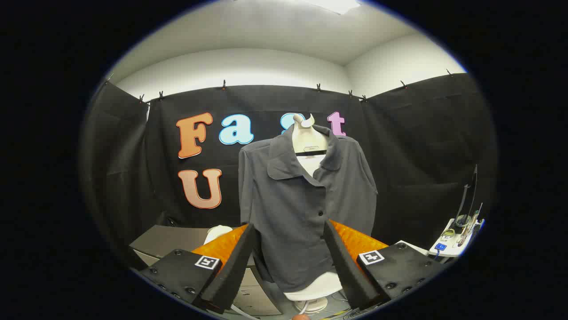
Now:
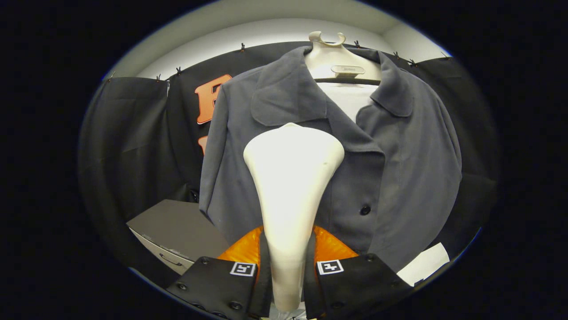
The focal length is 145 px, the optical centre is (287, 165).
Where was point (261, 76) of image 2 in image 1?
[270, 151]
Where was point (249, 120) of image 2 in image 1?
[266, 176]
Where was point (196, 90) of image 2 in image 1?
[177, 123]
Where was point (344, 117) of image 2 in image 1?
[308, 175]
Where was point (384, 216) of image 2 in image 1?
[331, 215]
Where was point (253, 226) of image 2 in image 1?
[269, 227]
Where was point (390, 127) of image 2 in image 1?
[328, 176]
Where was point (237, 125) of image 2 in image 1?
[260, 178]
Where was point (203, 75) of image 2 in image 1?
[184, 108]
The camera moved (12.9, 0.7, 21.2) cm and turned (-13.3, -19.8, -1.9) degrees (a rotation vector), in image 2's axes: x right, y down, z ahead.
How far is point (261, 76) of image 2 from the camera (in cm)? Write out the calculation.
Match in image 1: (270, 151)
Lens distortion: too large to triangulate
Estimated depth ≈ 16.8 cm
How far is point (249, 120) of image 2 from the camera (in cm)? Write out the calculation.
Match in image 1: (266, 176)
Lens distortion: too large to triangulate
Estimated depth ≈ 17.3 cm
